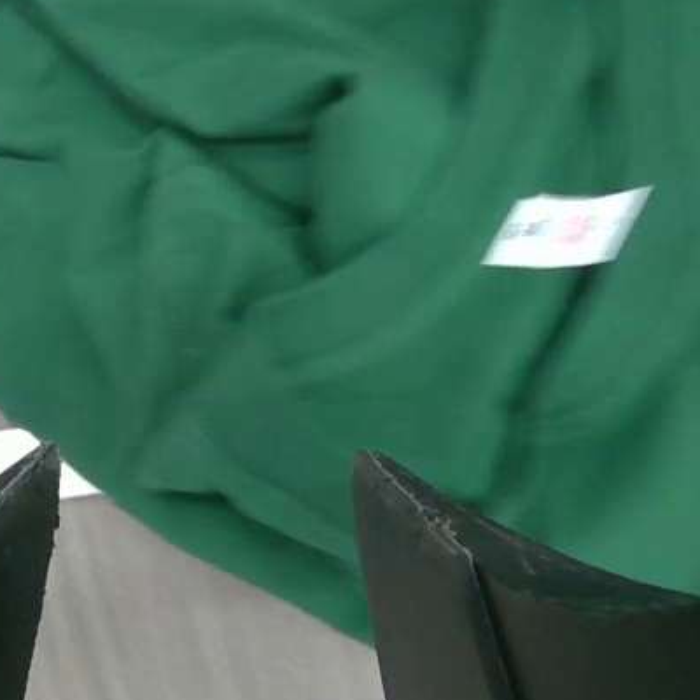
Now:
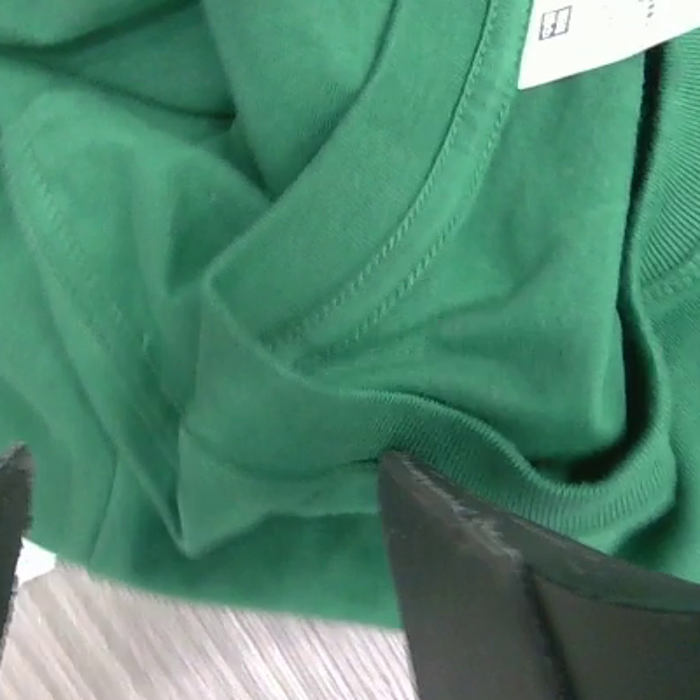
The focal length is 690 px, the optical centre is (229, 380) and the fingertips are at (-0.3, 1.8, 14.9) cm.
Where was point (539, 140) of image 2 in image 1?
[488, 300]
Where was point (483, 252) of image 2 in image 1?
[428, 355]
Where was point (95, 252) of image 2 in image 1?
[185, 278]
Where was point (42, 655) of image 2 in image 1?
[77, 563]
